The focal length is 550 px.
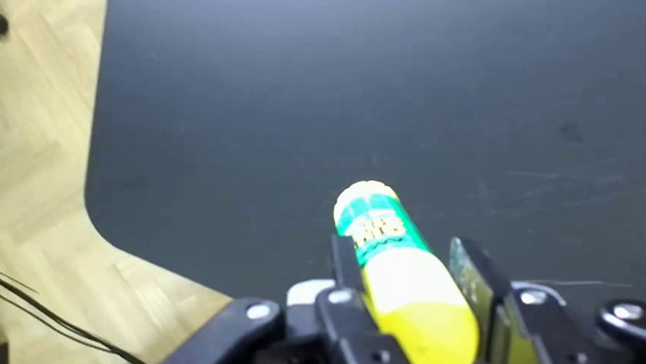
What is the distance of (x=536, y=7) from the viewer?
43.4 centimetres

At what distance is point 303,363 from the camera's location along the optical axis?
0.117 meters

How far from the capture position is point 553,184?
46.6 centimetres

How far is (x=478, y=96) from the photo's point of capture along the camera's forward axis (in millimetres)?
463

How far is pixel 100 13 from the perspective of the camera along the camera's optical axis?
135.2 cm

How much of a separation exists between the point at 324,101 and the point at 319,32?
2.32 inches

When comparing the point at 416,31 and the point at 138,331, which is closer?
the point at 416,31

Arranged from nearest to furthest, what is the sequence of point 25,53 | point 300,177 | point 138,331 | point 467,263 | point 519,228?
point 467,263 → point 519,228 → point 300,177 → point 25,53 → point 138,331

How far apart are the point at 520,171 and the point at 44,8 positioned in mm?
1328

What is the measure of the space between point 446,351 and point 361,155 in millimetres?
371

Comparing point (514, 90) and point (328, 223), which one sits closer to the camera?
point (514, 90)

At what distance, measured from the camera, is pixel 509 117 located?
1.514ft

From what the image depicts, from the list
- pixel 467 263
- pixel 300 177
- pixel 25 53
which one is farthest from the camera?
pixel 25 53

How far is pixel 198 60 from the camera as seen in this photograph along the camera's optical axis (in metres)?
0.518

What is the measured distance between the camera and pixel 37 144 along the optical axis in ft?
4.975

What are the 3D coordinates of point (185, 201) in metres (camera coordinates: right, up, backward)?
(-0.142, -0.020, -0.566)

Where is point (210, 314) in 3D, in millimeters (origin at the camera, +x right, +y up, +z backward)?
(-320, -377, -1543)

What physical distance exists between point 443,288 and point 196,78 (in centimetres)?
42.7

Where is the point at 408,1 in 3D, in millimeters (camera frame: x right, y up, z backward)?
(69, 145, -456)

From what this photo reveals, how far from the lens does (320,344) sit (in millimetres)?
103

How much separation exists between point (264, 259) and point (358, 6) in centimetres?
25.9

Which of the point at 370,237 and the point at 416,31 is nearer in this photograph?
the point at 370,237

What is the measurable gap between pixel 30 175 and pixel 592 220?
1520mm
